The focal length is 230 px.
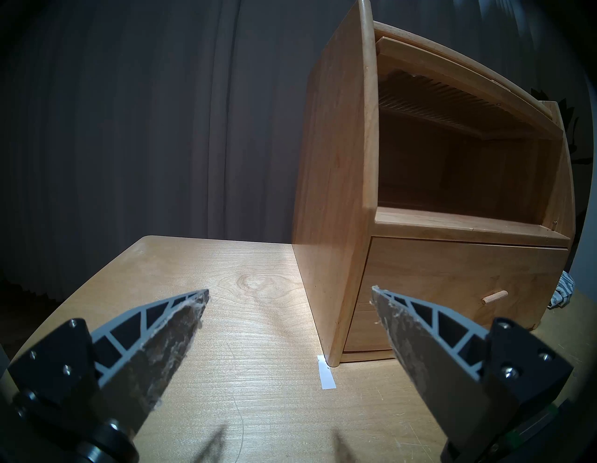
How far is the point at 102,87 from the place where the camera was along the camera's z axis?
2.636ft

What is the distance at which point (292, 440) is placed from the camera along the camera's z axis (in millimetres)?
165

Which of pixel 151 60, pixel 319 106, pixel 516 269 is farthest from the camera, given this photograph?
pixel 151 60

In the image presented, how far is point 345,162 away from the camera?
0.225 metres

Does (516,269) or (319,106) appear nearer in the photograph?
(516,269)

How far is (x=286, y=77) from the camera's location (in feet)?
2.929

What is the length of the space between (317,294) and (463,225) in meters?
0.191

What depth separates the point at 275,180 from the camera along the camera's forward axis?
995 millimetres

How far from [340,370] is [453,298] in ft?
0.494

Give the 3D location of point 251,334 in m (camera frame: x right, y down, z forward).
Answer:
(-0.054, 0.131, 0.278)

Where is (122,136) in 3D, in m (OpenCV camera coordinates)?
(-0.749, -0.406, 0.876)

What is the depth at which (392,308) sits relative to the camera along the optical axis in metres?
0.088

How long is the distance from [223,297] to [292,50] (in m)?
1.009

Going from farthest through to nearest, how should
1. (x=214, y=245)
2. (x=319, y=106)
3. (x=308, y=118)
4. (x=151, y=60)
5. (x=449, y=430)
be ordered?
1. (x=151, y=60)
2. (x=214, y=245)
3. (x=308, y=118)
4. (x=319, y=106)
5. (x=449, y=430)

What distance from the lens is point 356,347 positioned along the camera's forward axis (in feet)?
0.797

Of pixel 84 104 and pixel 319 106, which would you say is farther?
pixel 84 104

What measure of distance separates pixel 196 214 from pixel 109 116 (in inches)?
23.17

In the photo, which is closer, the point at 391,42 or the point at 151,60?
the point at 391,42

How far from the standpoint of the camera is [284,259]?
482 millimetres

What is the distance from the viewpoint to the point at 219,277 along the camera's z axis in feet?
1.276

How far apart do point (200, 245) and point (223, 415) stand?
377 mm

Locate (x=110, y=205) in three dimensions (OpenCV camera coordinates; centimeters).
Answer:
(-85.4, -11.7, 94.9)

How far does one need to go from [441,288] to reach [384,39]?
25.8 centimetres
